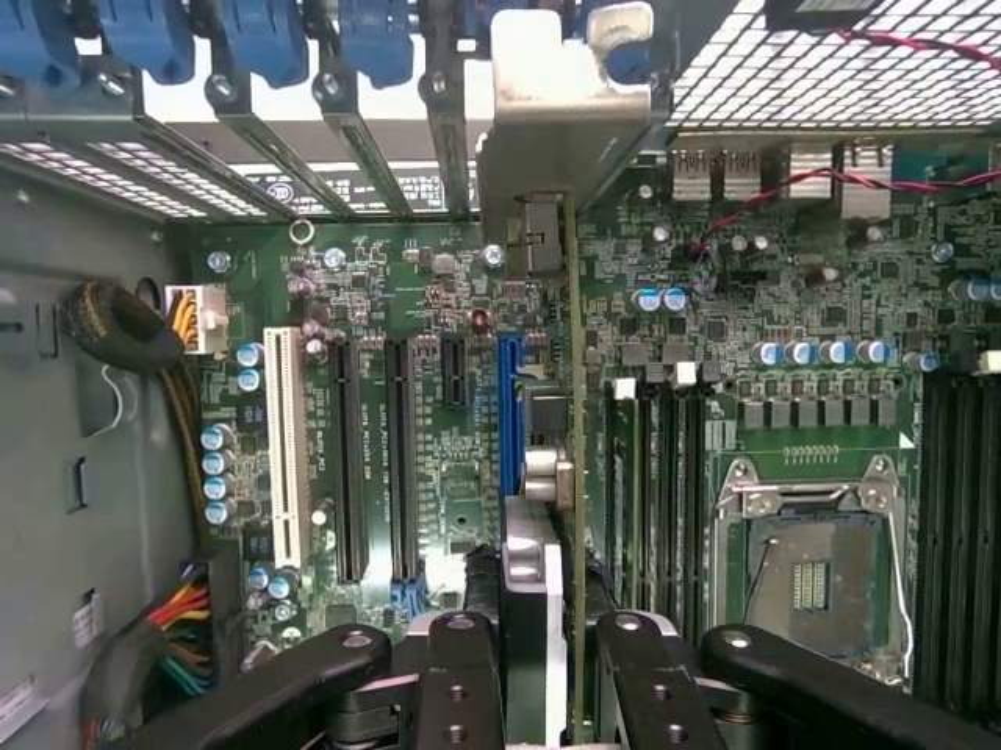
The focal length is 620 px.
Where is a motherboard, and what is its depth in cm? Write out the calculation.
Position in the image: (759, 352)
Edges: (203, 395), (921, 434)
Size in the image = √((921 − 203)² + (434 − 395)²) = 719 px
Real size ≈ 27.4 cm
Distance = focal length × real size ÷ size in the image = 620 × 27.4 ÷ 719 = 23.6 cm
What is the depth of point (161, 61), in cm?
10.7
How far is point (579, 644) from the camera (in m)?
0.112
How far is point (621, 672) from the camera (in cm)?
8.8
